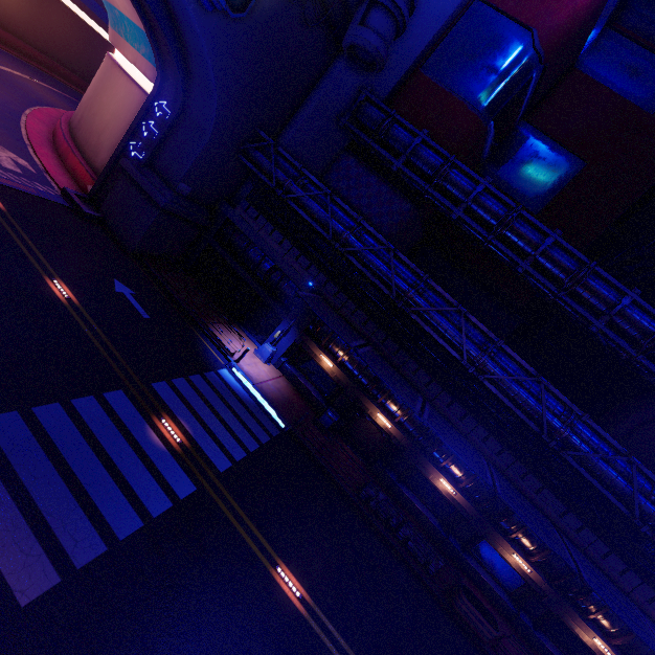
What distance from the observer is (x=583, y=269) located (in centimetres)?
1853

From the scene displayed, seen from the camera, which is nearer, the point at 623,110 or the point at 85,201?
the point at 85,201

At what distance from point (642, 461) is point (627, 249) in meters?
17.7

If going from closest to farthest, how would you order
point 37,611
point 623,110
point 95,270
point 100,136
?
point 37,611, point 95,270, point 100,136, point 623,110

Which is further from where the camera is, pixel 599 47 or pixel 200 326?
pixel 599 47

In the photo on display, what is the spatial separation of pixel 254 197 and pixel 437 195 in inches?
472

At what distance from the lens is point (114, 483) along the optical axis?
946 centimetres

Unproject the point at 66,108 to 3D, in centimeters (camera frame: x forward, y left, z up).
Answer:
(3615, 2796, 2344)

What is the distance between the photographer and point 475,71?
73.4 ft

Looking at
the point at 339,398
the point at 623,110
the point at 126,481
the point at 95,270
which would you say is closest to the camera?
the point at 126,481

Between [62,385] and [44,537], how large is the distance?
15.7 feet

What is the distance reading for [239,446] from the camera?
46.7ft

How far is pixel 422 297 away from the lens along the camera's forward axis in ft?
59.9

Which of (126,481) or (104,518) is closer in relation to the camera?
(104,518)

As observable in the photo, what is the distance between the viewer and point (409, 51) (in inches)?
878

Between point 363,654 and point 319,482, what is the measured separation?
6.43 meters

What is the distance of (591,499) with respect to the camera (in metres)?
16.6

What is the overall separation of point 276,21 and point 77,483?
21.9 meters

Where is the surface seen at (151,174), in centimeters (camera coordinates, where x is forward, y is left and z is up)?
(2039, 1068, 927)

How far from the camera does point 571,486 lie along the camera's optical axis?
1723cm

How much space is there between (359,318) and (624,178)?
80.2 ft

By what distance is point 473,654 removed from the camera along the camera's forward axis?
47.1ft

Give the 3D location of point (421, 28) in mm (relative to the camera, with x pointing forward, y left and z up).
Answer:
(21833, -6046, 19308)
